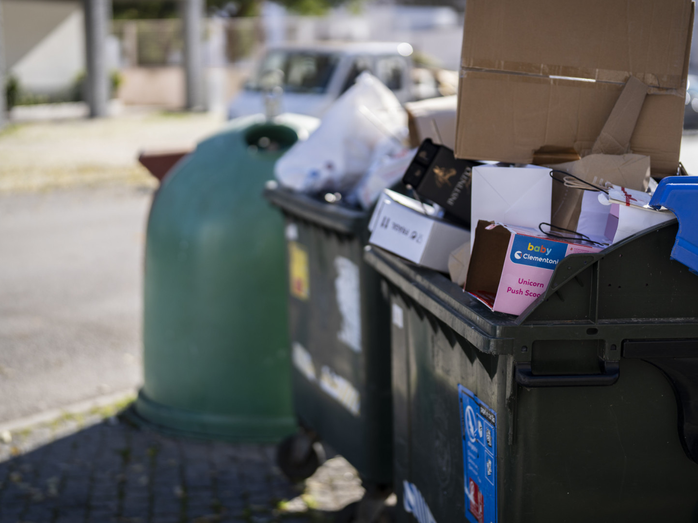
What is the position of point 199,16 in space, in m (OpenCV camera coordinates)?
(-4.28, -7.05, 24.75)

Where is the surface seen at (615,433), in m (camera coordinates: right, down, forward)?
(0.65, 0.42, 2.07)

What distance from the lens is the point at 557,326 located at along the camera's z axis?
1.97 m

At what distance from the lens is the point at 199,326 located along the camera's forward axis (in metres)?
4.22

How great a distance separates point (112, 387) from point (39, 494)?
4.50 ft

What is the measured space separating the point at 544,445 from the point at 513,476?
106mm

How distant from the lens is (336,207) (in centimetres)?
320

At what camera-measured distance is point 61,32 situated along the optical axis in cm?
2471

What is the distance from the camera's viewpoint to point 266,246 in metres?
4.10

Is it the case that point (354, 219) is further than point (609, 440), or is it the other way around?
point (354, 219)

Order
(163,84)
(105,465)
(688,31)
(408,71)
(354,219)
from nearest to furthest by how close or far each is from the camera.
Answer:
(688,31)
(354,219)
(105,465)
(408,71)
(163,84)

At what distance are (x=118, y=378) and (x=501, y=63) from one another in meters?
3.60

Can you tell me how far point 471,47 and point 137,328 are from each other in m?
4.37

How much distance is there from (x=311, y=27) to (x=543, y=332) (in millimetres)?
28242

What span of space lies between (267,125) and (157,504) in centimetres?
190

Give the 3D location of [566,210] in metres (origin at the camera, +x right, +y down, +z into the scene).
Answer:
(0.57, -0.13, 2.25)

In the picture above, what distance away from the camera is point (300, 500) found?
3.72 m

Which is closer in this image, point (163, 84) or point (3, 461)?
point (3, 461)

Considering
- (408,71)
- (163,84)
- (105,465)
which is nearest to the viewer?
(105,465)

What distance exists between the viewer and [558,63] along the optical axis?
7.85ft

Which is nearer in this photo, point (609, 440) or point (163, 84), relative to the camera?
point (609, 440)

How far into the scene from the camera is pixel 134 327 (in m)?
6.21

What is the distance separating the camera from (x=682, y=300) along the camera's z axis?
2016 mm
